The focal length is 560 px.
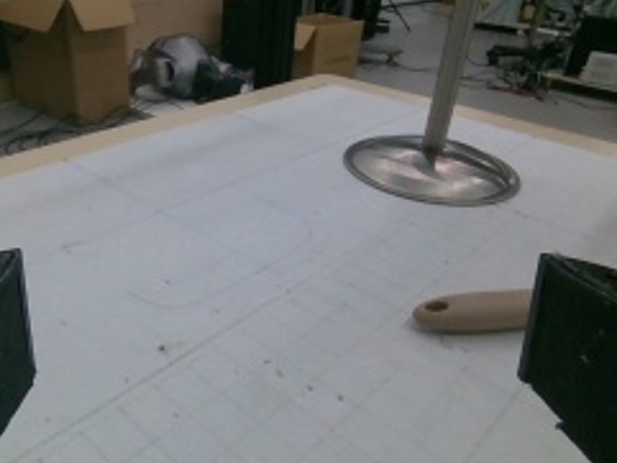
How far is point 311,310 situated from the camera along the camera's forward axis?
31.5 centimetres

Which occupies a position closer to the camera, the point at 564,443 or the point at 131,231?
the point at 564,443

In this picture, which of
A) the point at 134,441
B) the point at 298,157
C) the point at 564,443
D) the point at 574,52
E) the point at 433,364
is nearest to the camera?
the point at 134,441

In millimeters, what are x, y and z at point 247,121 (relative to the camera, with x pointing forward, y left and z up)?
(589, 66, 116)

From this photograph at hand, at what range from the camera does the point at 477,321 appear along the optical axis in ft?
1.01

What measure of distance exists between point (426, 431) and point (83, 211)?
10.82 inches

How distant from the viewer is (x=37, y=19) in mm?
2072

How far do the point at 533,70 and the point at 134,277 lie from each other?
359.0 cm

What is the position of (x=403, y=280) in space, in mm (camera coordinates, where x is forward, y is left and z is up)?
(354, -57, -30)

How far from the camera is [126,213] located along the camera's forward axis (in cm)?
39.0

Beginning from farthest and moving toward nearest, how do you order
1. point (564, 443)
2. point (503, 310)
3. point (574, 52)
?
point (574, 52) > point (503, 310) > point (564, 443)

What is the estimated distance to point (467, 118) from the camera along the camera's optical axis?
668mm

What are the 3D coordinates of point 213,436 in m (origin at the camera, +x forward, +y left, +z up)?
(0.230, 0.040, -0.087)

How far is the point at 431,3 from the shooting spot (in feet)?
16.46

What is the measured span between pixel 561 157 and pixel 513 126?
9.1 cm

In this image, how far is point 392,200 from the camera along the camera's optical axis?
454 mm

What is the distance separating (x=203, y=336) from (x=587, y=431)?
219 mm

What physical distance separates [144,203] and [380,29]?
3.98 meters

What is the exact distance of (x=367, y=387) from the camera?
0.27 meters

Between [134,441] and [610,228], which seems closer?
[134,441]

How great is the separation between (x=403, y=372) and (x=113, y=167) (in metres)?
0.30

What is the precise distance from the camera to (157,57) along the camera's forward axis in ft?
8.41

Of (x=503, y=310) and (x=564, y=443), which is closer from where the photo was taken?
(x=564, y=443)
